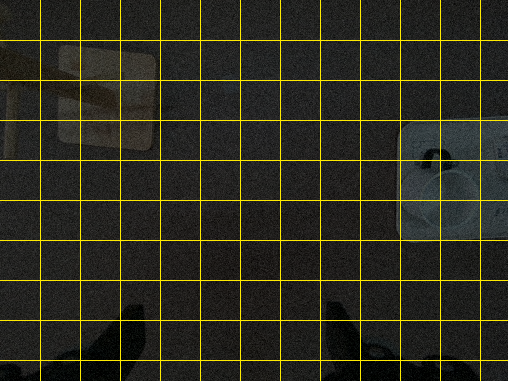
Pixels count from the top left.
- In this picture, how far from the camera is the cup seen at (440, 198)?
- Around 56 centimeters
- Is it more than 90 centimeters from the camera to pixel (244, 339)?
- No
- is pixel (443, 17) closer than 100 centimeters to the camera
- Yes
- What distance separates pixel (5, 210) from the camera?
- Around 55 centimeters
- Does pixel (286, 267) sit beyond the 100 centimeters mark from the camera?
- No
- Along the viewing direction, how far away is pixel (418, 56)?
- Around 52 centimeters
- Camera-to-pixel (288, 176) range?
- Around 55 centimeters
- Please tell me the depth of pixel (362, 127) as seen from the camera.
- Around 54 centimeters
